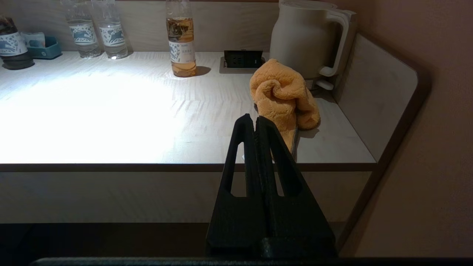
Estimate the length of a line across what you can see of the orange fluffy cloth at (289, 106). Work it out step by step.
Real size ~ 15.3 cm
Opposite edges: (258, 69), (309, 129)
Apparent size = sqrt((309 - 258)**2 + (129 - 69)**2) = 79 px
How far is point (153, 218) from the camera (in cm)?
46.5
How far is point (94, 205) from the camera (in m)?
0.439
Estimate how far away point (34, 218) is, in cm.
45.7
